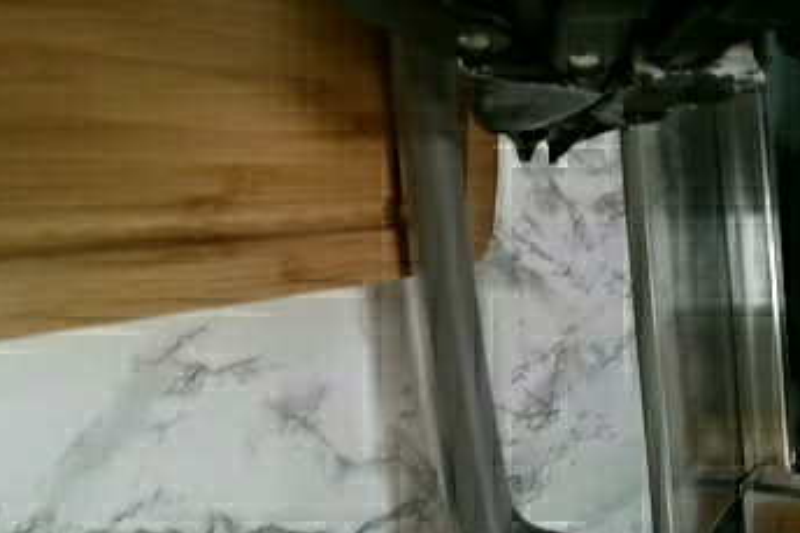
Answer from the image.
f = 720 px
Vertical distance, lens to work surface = 16.7 cm
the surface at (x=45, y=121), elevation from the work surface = 1.9 cm
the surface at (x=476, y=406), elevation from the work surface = 3.9 cm
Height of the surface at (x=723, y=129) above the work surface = 3.7 cm
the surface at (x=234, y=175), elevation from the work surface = 1.9 cm
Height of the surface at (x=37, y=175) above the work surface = 1.9 cm
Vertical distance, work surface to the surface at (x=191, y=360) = 0.0 cm
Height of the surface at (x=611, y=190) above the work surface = 0.0 cm
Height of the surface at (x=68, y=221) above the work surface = 1.9 cm
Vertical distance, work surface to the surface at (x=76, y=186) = 1.9 cm
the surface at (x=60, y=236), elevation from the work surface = 1.9 cm
